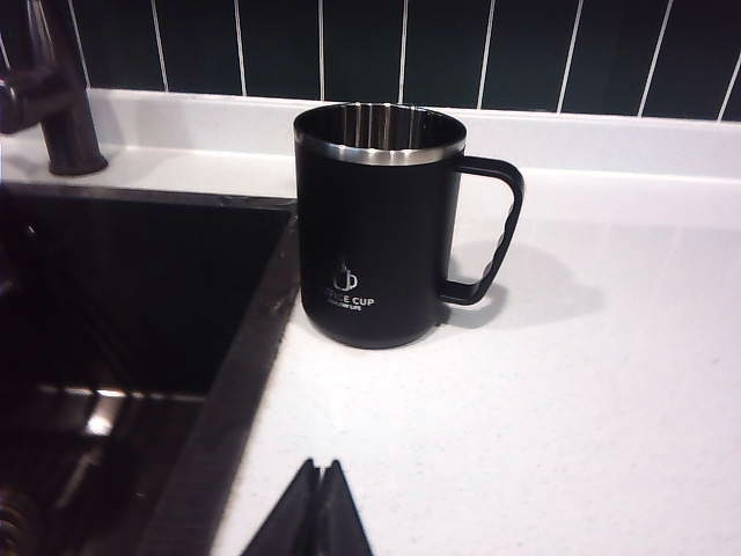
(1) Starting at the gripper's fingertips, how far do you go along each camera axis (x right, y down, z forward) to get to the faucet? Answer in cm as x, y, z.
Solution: [-25.2, -18.3, 32.3]
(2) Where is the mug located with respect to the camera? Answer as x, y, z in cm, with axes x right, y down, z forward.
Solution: [0.1, -4.6, 22.2]
